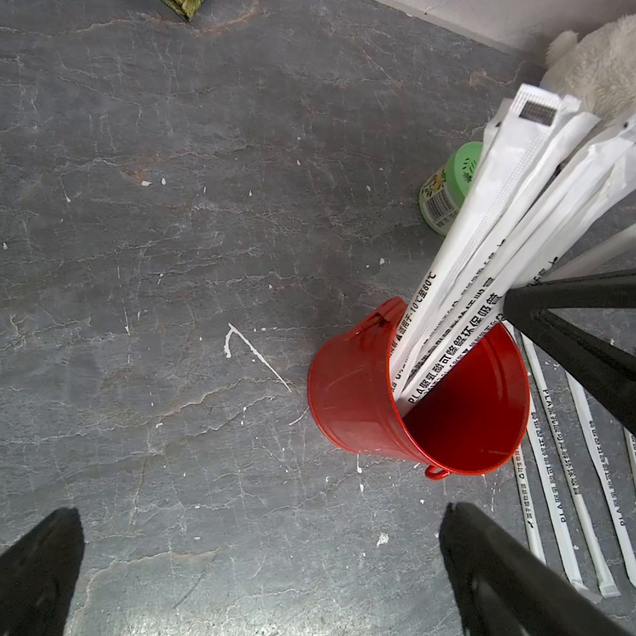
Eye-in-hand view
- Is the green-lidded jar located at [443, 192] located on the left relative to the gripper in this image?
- No.
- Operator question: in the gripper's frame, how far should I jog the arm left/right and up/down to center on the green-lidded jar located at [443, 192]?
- It's 16 centimeters right and 3 centimeters up in the gripper's frame.
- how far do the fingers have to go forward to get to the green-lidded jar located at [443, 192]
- Estimated 29 centimeters.
